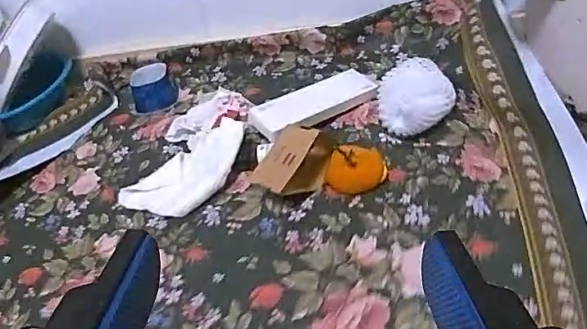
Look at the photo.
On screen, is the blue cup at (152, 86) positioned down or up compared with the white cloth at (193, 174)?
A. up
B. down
A

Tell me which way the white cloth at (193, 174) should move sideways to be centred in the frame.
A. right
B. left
A

